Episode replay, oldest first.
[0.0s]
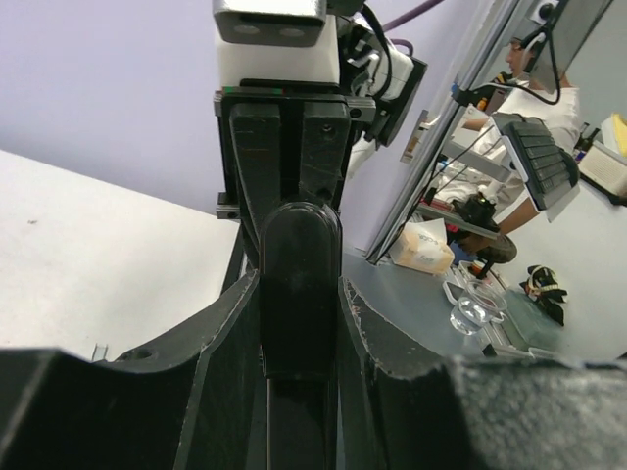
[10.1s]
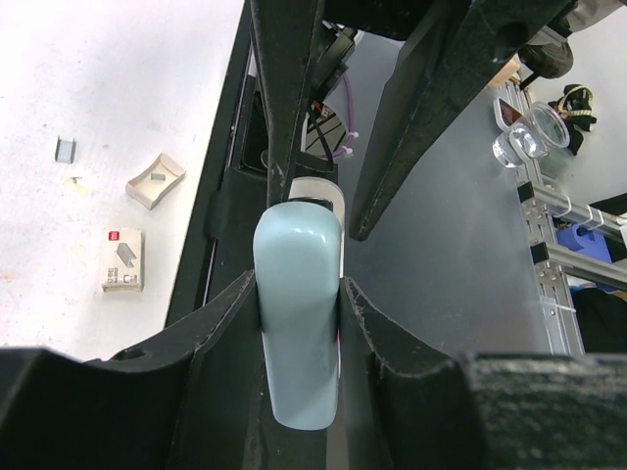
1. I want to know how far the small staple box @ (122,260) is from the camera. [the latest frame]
Approximately 325mm.
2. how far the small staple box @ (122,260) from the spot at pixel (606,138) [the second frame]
Estimated: 2544mm.
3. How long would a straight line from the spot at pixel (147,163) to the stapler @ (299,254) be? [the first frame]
It's about 767mm.
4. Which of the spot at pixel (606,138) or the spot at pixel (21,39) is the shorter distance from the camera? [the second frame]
Pretty sure it's the spot at pixel (21,39).
